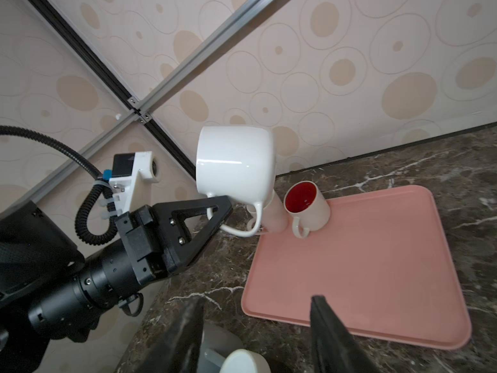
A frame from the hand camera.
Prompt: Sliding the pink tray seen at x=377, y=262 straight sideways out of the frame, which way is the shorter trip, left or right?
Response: right

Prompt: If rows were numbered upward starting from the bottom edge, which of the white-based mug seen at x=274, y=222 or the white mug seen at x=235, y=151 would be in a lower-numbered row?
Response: the white-based mug

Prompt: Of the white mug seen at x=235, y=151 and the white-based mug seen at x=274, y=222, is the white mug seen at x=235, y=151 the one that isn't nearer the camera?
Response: no

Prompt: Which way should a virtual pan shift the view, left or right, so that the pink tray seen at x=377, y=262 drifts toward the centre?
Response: right

